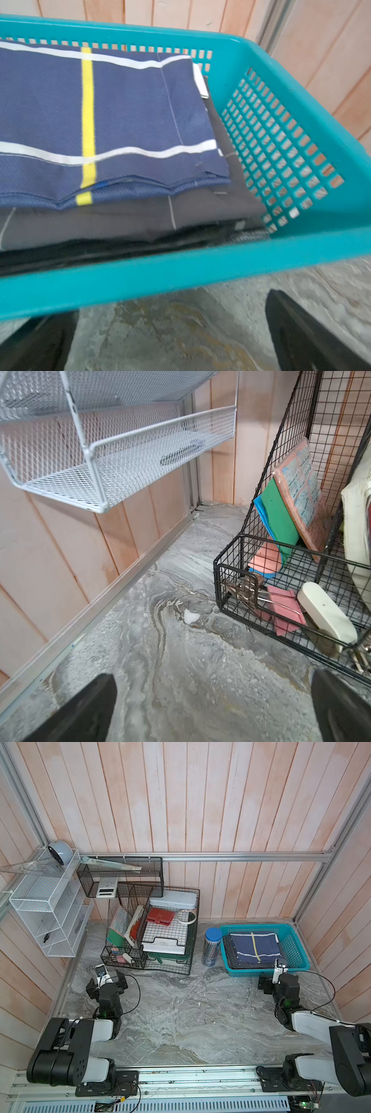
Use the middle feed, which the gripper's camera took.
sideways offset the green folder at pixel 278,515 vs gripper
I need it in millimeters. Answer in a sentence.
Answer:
Laterally, the green folder at pixel 278,515 lies away from the gripper tips by 82 millimeters to the right.
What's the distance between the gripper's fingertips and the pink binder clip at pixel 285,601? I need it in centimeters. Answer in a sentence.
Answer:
The distance separating the pink binder clip at pixel 285,601 from the fingertips is 15.4 centimeters.
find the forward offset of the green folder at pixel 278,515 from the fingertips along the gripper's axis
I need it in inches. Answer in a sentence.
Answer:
For the fingertips to be even with the green folder at pixel 278,515, the arm must advance 7.9 inches.
